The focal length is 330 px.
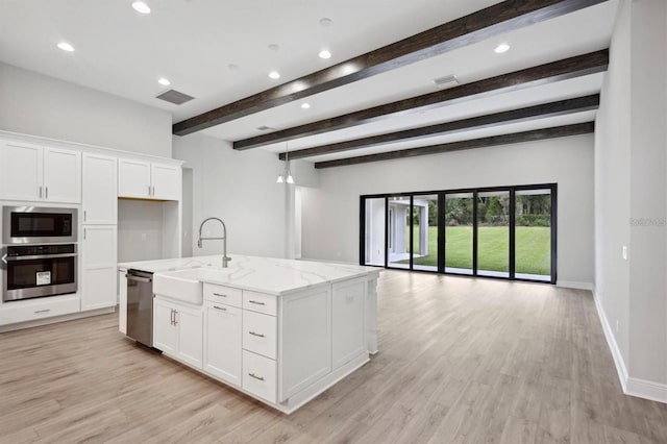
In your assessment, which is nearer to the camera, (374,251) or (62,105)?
(62,105)

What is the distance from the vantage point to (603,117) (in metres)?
4.52

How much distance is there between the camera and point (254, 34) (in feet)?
11.3

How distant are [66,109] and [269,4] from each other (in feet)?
11.8

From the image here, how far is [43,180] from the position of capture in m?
4.12

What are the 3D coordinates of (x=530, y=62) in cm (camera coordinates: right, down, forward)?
(238, -193, 398)

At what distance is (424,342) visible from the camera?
366cm

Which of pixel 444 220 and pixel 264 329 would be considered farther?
pixel 444 220

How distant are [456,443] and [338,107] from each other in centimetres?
491

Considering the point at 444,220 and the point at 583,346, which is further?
the point at 444,220

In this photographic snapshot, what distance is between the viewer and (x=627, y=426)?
215cm

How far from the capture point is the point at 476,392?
2.58 meters

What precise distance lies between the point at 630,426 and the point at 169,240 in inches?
241

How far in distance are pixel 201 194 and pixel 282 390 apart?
5.72 m

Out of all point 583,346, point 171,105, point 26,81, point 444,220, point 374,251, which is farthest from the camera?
point 374,251

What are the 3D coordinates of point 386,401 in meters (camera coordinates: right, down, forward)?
(0.39, 1.33, 2.44)

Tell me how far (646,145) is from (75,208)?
6121 mm

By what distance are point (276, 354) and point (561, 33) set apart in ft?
13.4

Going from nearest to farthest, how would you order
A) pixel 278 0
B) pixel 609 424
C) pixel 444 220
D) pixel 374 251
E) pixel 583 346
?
pixel 609 424 < pixel 278 0 < pixel 583 346 < pixel 444 220 < pixel 374 251

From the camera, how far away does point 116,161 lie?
15.7 ft

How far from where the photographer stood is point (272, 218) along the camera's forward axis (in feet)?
29.1

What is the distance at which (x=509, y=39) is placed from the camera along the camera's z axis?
11.4 feet

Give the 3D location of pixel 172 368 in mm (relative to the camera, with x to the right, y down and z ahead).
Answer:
(-1461, 1328, 2996)
